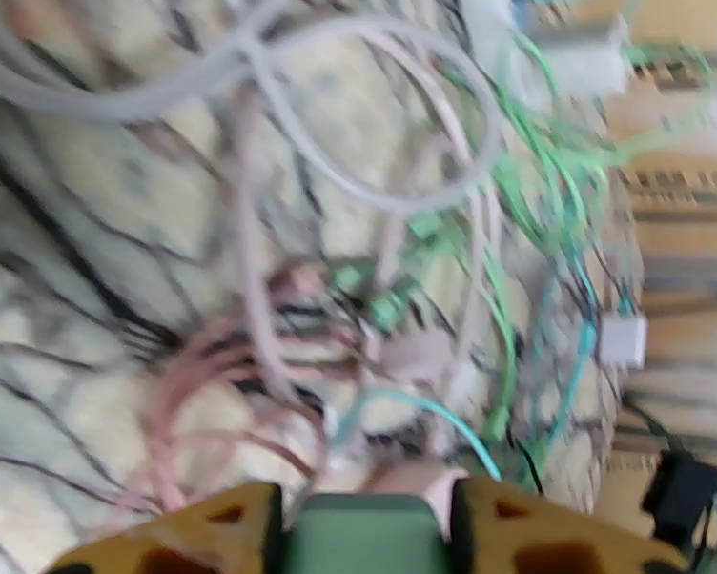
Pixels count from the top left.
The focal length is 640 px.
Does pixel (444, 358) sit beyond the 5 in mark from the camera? yes
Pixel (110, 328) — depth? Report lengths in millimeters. 172
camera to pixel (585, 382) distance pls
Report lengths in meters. 0.620
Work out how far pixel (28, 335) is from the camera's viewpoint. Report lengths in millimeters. 150
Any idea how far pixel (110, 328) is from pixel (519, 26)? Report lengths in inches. 10.8
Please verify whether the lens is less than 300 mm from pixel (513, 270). no
